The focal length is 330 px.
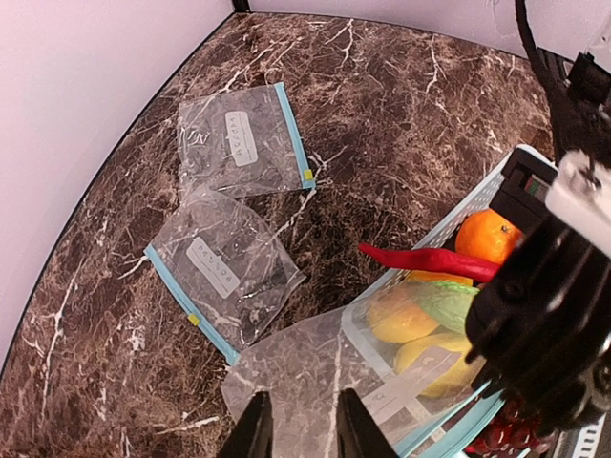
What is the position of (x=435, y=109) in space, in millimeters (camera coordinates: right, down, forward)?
(211, -185, 447)

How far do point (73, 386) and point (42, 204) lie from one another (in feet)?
0.973

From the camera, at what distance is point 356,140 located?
44.0 cm

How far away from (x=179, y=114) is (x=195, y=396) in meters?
0.409

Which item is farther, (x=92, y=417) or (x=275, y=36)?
(x=275, y=36)

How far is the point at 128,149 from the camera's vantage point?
51.1cm

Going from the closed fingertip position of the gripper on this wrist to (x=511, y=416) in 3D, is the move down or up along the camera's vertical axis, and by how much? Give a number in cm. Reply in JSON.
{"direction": "down", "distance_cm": 8.0}

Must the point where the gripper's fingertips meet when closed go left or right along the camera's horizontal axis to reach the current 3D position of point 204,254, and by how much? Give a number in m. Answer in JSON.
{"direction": "left", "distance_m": 0.113}

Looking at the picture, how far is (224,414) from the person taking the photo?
1.026 feet

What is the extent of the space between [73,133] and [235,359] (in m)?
0.453

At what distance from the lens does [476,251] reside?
0.288 metres

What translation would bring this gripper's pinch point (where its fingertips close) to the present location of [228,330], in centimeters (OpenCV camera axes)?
(-7.8, 5.6, 25.2)

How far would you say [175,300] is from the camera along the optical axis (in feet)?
1.243

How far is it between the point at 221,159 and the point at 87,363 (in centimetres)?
34.2

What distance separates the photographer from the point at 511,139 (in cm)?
40.5

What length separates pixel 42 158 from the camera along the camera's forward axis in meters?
0.409

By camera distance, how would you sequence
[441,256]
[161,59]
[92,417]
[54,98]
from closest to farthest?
[441,256], [92,417], [54,98], [161,59]

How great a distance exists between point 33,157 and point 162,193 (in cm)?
23.5

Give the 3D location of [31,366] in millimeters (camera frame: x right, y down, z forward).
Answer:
(-416, 213, 362)

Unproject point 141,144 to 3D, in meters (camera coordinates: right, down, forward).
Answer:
(-0.268, -0.148, 0.509)

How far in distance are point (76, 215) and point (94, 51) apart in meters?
0.286

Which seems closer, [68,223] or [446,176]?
[446,176]

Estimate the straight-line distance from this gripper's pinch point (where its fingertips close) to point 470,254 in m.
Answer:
0.267

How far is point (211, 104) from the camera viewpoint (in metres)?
0.492

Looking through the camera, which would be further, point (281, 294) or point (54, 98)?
point (54, 98)

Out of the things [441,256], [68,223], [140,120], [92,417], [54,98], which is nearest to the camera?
[441,256]

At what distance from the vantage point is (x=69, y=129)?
441 mm
